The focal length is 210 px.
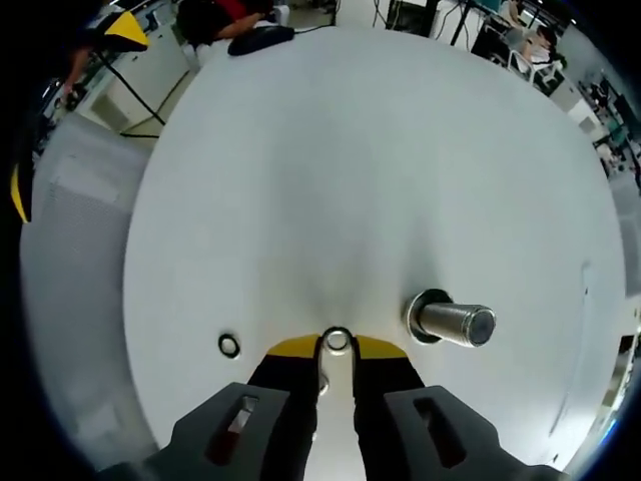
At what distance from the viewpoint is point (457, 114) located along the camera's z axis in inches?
6.83

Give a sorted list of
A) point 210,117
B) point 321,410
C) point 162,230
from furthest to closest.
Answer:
point 210,117 → point 162,230 → point 321,410

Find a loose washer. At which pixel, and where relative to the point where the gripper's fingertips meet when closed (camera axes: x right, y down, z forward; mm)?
(228, 346), offset (-77, 13, 7)

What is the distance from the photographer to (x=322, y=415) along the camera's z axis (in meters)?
0.119

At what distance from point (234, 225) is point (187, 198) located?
0.205 ft

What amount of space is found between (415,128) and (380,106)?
4.2cm

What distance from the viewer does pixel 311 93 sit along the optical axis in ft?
0.592

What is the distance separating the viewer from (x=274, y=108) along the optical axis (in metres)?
0.177

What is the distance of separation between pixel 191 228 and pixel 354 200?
0.443ft

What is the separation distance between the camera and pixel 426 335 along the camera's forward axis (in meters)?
0.120

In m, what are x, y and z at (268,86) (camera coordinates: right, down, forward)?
(-0.068, -0.182, 0.187)

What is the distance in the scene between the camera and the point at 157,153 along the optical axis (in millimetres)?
176

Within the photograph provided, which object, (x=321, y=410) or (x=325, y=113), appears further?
(x=325, y=113)

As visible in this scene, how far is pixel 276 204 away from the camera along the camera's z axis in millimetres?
154

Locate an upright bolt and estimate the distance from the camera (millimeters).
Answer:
(456, 323), 79 millimeters

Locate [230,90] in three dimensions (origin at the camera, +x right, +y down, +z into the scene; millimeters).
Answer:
(-121, -191, 191)

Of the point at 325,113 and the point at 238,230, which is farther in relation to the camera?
the point at 325,113

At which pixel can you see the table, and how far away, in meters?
(351, 150), 0.162 meters

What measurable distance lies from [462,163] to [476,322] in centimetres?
15.3

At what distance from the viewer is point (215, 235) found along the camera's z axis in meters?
0.150
